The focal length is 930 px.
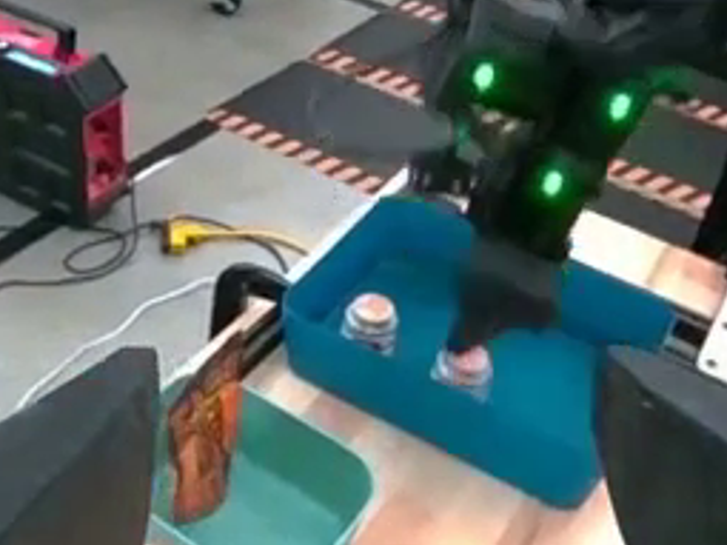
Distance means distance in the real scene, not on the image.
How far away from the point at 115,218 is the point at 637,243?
1572mm

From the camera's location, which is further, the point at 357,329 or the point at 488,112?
the point at 357,329

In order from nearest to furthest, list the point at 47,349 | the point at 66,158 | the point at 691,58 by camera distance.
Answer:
1. the point at 691,58
2. the point at 47,349
3. the point at 66,158

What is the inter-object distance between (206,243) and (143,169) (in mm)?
351

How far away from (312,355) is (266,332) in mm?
54

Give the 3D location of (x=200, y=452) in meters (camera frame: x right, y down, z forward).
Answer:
(-0.100, 0.109, 0.564)

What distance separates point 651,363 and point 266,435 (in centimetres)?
53.4

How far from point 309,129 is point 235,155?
0.256 m

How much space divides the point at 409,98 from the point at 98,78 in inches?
44.71

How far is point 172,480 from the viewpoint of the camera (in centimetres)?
56.9

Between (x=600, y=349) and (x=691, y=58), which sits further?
(x=600, y=349)

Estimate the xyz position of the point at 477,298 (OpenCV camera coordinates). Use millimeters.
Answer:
(64, 14, 540)

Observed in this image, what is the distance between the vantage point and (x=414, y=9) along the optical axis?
3.395m

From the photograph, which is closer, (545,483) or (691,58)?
(691,58)

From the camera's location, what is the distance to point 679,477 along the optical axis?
9.0 cm

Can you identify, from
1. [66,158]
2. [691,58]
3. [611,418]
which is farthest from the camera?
[66,158]

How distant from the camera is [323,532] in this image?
1.979ft

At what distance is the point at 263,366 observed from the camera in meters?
0.712

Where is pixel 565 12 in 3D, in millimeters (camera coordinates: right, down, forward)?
(112, -145, 517)

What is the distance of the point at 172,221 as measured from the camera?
2.212 meters

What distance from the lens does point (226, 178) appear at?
94.49 inches

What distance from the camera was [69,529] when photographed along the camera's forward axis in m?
0.076

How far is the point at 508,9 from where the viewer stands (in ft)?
1.654
